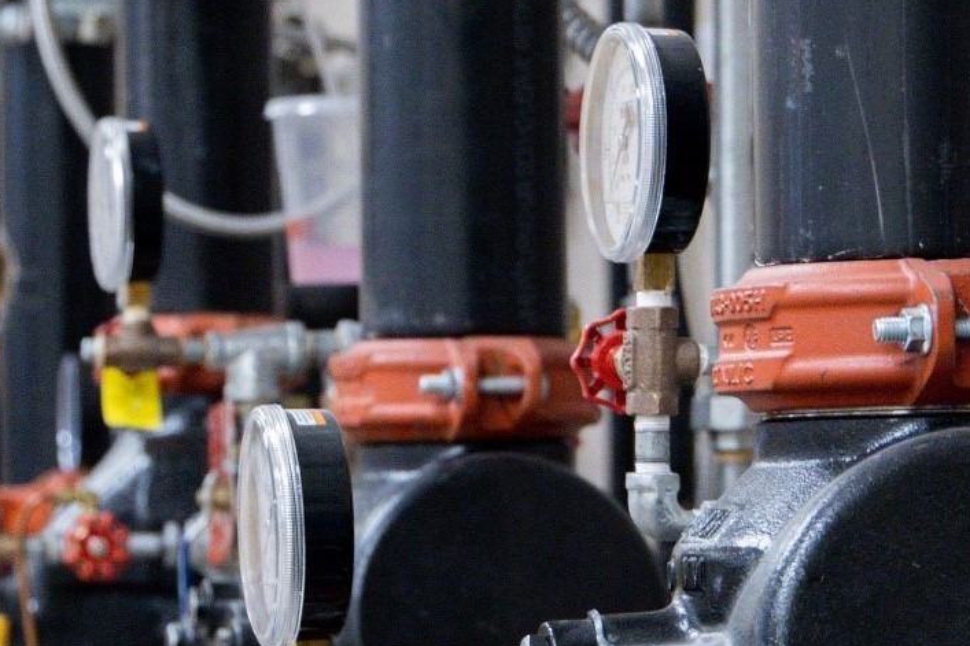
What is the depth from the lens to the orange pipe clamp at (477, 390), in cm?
233.8
